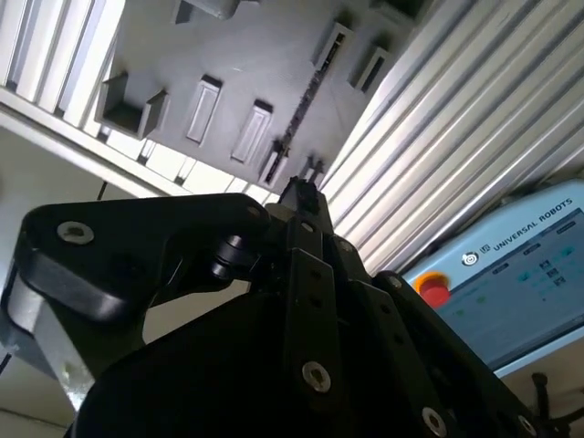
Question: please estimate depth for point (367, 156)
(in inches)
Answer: Roughly 13.5 inches.

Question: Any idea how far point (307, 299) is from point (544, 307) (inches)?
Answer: Best guess: 17.3 inches.

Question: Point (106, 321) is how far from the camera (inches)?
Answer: Roughly 2.6 inches.

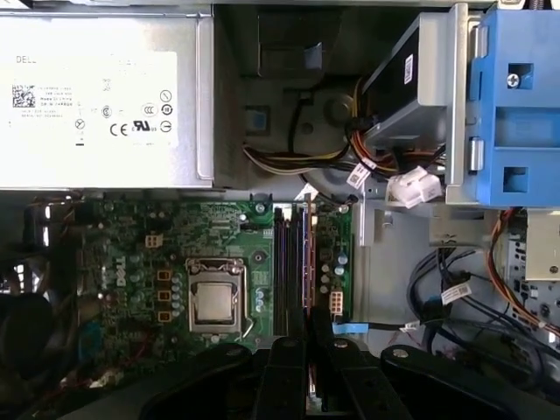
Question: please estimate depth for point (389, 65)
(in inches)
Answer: Roughly 7.7 inches.

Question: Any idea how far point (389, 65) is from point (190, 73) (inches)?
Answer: Best guess: 4.4 inches.

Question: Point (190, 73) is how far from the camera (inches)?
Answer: Roughly 6.1 inches.

